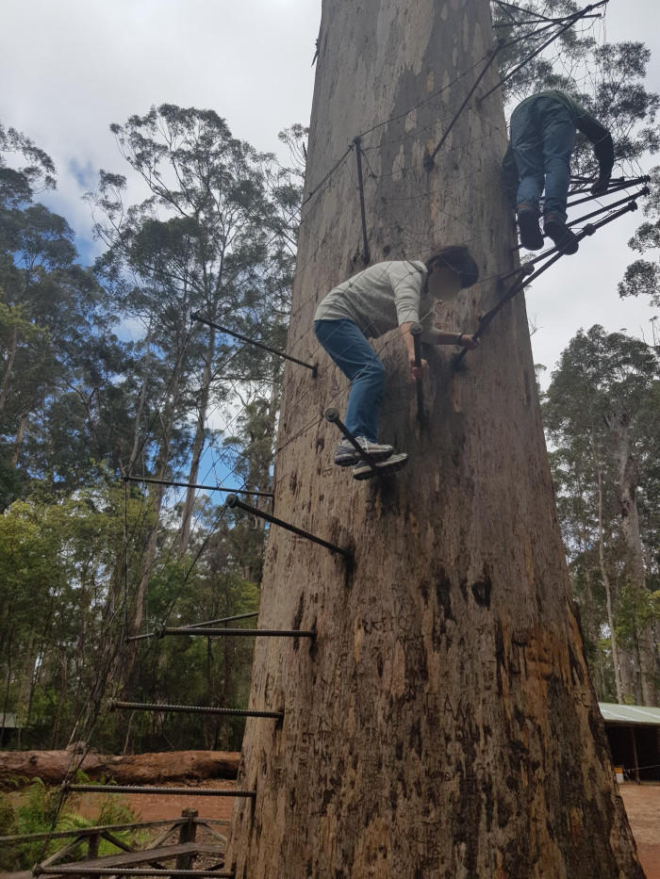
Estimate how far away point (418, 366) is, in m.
1.896
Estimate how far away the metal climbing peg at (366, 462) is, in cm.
168.3
